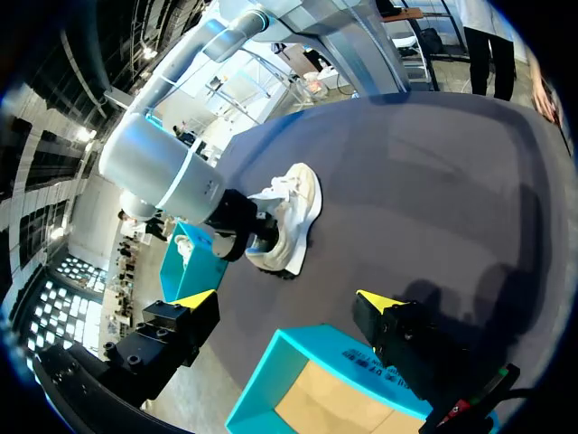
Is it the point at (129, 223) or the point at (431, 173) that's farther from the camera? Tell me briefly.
The point at (129, 223) is the more distant one.

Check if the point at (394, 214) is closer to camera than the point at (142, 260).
Yes.

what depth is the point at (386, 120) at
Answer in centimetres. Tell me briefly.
It's about 40.6 cm away.

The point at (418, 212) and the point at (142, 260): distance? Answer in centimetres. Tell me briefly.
Best guess: 810.9 cm.

